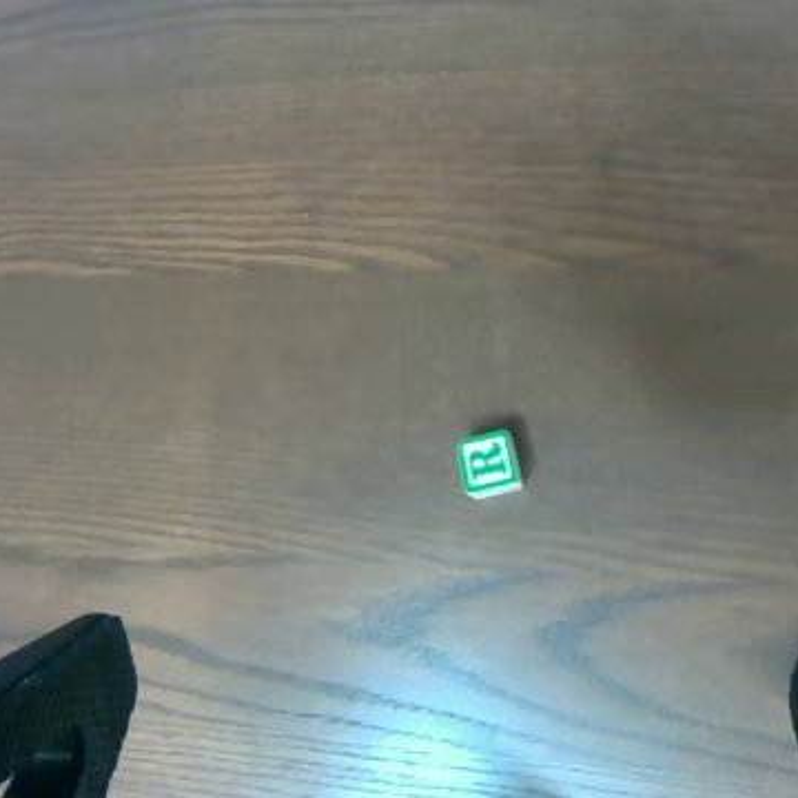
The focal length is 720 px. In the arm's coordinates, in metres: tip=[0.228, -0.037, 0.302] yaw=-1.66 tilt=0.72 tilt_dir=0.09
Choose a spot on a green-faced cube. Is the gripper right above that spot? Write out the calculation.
Green-faced cube: at (490, 475)
Spot straight below the gripper: (541, 599)
Gap right in the image ≈ -0.025 m
Gap up in the image ≈ 0.065 m
Image right, in the arm's axes = (cos(yaw), sin(yaw)) = (cos(-1.66), sin(-1.66)) = (-0.089, -0.996)
Image up, in the arm's axes = (-sin(yaw), cos(yaw)) = (0.996, -0.089)
Move = gap right · image right + gap up · image up = -0.025 · (-0.089, -0.996) + 0.065 · (0.996, -0.089) = (0.067, 0.019) m
New position = tip + move = (0.228, -0.037) + (0.067, 0.019) = (0.295, -0.018) m
Distance to move = √(0.067² + 0.019²) = 0.070 m
Lined up (within 0.02 m)? 0.070 ≥ 0.02, so no
